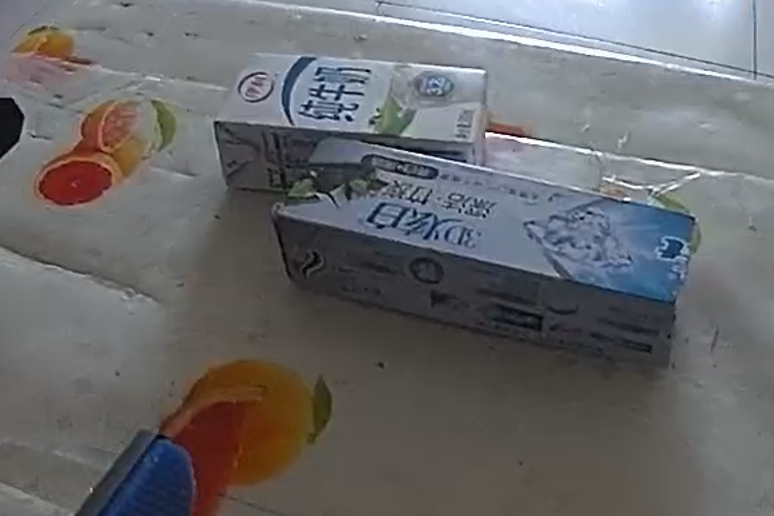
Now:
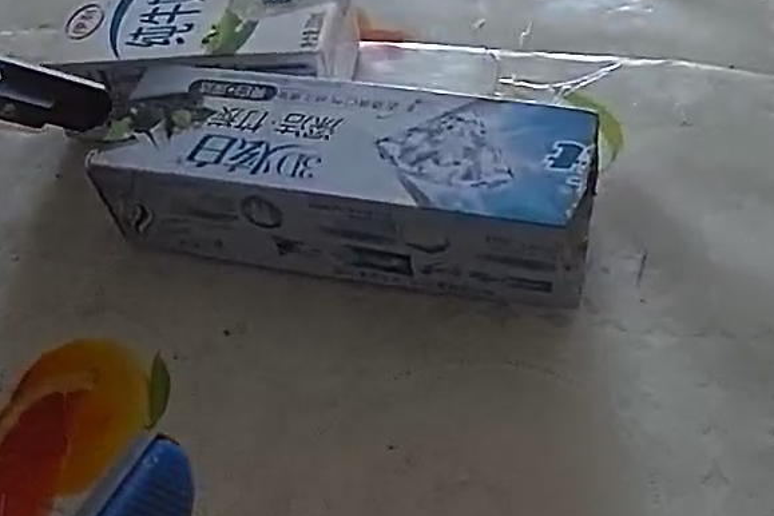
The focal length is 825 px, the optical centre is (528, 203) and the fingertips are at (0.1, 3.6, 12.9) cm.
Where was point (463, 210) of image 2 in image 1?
[596, 284]
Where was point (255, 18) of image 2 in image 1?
[414, 107]
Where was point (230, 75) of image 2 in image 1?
[397, 154]
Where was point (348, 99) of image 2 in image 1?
[499, 186]
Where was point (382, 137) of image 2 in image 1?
[529, 220]
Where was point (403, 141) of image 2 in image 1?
[546, 225]
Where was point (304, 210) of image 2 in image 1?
[465, 272]
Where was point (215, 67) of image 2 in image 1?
[383, 145]
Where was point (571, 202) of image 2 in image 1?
[676, 285]
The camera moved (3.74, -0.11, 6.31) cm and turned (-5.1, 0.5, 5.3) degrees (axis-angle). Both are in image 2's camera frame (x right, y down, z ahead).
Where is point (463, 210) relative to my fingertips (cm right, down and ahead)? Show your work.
Match in image 1: (596, 284)
Lens distortion: small
With the camera's turn undone = (596, 284) rotated by (5.1, -0.5, -5.3) degrees = (592, 204)
Parallax in x = 592 - 463 = 129 px
Pixels from centre = 592 - 528 = 64 px
Depth = (focal length × move right - pixels from centre × move ahead) / parallax = (825 × 3.74 - 64 × 6.31) / 129 = (3085.5 - 403.84) / 129 = 2681.66 / 129 = 20.8 cm
Right of the camera = (x - centre x) × depth / focal length = (463 - 528) × 20.8 / 825 = -1.6 cm
Down from the camera = (y - centre y) × depth / focal length = (210 - 203) × 20.8 / 825 = 0.2 cm
From the fingertips = (right, down, depth) - fingertips = (-1.6, 0.2, 20.8) - (0.1, 3.6, 12.9) = (-1.7, -3.4, 7.9) cm
Would the fingertips close on that exact spot? no
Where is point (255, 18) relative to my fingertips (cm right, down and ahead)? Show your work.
Match in image 1: (414, 107)
Lens distortion: too large to triangulate
Estimated depth ≈ 25.9 cm
Right of the camera ≈ -9.1 cm
Down from the camera ≈ -6.2 cm
From the fingertips = (right, down, depth) - fingertips = (-9.1, -6.2, 25.9) - (0.1, 3.6, 12.9) = (-9.2, -9.8, 13.0) cm
Would the fingertips close on that exact spot? no
